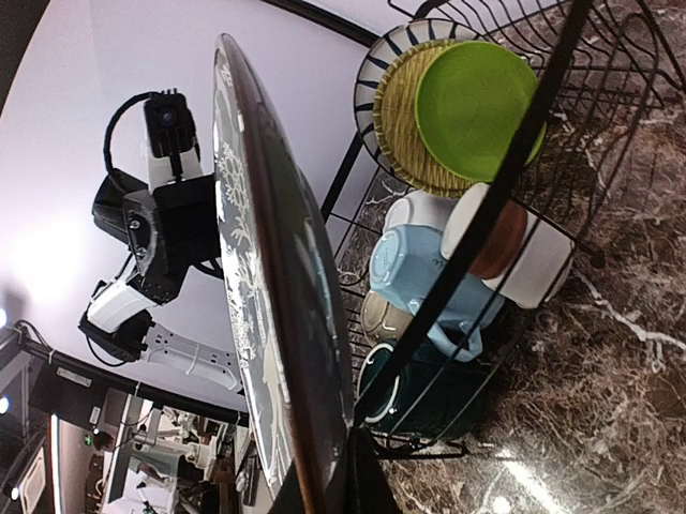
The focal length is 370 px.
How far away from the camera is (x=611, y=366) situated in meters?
0.204

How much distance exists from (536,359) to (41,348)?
104.6 cm

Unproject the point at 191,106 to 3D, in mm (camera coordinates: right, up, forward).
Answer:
(-313, 334, 724)

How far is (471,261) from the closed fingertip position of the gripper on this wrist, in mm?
130

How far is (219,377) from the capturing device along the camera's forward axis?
607mm

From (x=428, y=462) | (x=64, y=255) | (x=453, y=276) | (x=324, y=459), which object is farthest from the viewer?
(x=64, y=255)

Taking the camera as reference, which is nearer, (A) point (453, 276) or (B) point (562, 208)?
(A) point (453, 276)

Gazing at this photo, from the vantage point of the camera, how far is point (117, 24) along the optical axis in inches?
24.89

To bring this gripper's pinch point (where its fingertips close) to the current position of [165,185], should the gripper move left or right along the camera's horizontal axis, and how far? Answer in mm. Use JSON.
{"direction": "left", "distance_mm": 133}

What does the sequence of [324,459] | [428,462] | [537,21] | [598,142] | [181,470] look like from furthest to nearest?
[181,470] > [537,21] > [428,462] > [598,142] > [324,459]

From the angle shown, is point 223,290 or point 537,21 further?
point 223,290

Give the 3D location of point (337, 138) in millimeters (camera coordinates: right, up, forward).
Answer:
(9, 275, 818)

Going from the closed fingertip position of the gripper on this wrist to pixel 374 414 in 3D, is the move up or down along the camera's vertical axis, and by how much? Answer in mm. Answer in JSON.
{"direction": "down", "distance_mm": 73}

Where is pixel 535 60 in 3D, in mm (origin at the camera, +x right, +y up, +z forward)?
(263, 257, 381)

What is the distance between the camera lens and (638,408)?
0.562 ft

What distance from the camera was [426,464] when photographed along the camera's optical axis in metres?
0.343

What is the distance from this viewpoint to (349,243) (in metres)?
0.814

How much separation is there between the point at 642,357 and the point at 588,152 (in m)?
0.194

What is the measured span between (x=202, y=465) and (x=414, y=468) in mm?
1282

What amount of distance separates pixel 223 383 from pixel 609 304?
0.602 m

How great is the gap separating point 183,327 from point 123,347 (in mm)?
288

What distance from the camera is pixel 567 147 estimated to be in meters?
0.306

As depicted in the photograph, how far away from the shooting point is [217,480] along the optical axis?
50.52 inches

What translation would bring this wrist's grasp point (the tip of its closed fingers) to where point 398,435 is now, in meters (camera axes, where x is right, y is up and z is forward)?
(0.054, -0.095, 0.184)

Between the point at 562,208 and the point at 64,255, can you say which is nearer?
the point at 562,208

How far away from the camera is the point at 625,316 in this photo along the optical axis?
0.678 ft

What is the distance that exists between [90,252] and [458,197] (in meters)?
0.791
